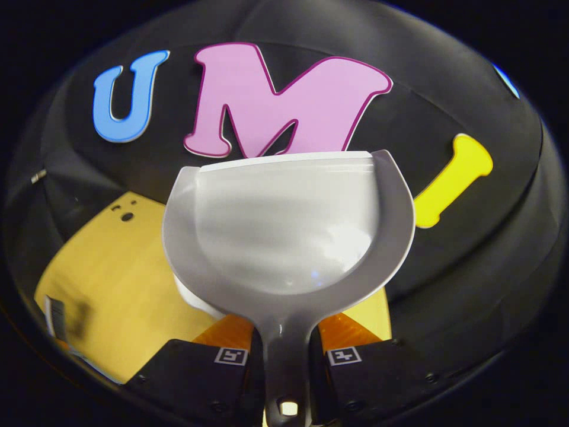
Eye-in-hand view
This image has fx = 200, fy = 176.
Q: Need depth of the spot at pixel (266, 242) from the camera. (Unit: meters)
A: Around 0.163 m
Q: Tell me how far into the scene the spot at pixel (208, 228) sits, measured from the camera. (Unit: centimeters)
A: Around 17.2 cm
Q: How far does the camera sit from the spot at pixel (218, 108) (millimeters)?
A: Around 244 mm
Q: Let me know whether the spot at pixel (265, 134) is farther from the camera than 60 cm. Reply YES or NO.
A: NO
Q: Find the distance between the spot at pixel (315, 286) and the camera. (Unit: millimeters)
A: Around 141 mm
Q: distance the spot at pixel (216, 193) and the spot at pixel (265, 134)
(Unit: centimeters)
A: Around 14.8 cm
